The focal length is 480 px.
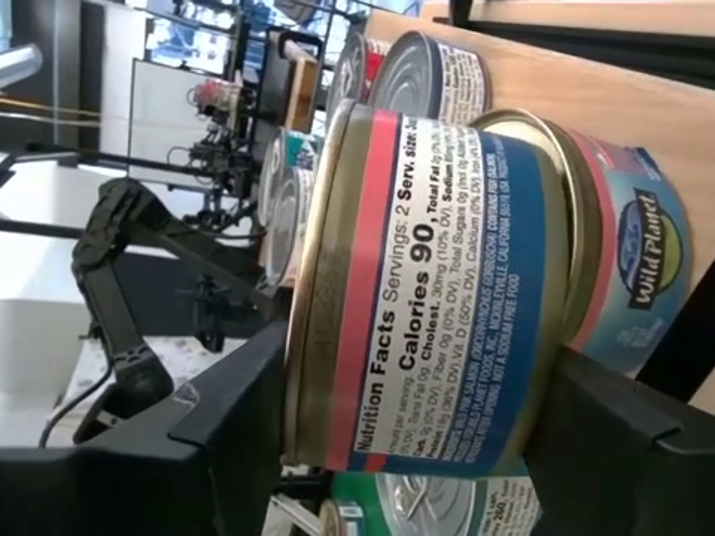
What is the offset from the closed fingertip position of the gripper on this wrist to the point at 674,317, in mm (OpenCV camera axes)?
(75, -4, 21)

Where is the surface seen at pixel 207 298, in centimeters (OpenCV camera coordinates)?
(-58.0, 11.7, 188.3)

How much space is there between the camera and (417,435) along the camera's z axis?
0.297 feet

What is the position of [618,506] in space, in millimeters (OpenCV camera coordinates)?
(36, 33, 67)

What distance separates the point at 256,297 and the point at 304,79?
106.1 cm

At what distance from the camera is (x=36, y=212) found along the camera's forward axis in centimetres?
335.9

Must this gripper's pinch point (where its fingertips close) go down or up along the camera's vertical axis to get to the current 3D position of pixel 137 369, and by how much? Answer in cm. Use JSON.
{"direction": "down", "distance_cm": 9.3}

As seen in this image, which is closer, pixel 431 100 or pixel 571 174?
pixel 571 174

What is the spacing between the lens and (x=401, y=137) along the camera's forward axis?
0.304 ft

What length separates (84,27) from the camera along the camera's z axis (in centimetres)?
382.6

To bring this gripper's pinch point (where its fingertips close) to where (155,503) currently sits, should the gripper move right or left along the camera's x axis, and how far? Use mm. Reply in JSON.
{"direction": "left", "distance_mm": 30}

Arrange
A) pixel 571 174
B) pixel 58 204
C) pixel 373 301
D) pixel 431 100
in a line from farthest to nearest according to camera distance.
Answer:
pixel 58 204 → pixel 431 100 → pixel 571 174 → pixel 373 301

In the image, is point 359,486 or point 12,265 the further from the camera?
point 12,265

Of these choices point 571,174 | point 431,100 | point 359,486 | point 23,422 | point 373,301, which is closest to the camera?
point 373,301

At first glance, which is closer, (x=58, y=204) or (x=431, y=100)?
(x=431, y=100)

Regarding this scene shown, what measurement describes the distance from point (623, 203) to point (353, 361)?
8.7cm

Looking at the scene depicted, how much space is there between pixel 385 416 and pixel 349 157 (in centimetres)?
4.8

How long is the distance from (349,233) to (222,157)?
64.13 inches

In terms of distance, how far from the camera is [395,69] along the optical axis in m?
0.255

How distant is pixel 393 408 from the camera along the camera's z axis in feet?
0.289

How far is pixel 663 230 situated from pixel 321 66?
152.1 cm

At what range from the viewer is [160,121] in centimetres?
398.4

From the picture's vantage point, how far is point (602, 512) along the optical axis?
71mm

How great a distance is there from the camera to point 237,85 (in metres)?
1.968

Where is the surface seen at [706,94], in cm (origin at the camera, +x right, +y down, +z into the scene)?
(9.5, -4.7, 12.9)

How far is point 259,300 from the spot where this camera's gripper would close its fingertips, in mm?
541

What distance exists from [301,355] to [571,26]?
0.409m
